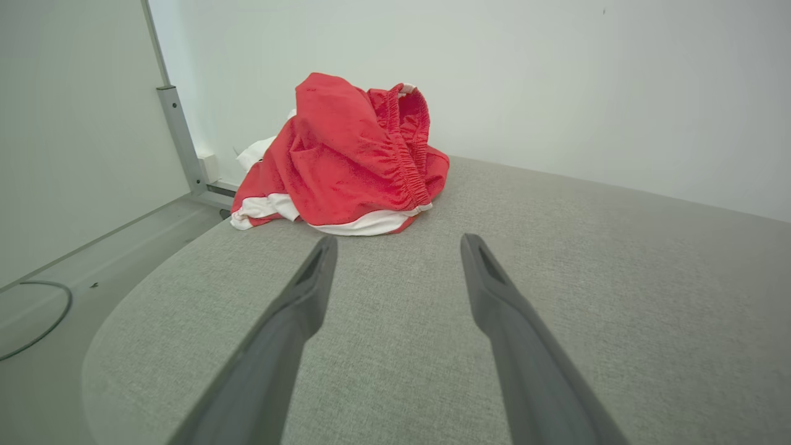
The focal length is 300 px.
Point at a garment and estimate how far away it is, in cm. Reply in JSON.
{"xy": [350, 173], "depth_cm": 31.3}
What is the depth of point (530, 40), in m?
0.554
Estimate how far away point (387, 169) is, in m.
0.294
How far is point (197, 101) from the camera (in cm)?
88.4
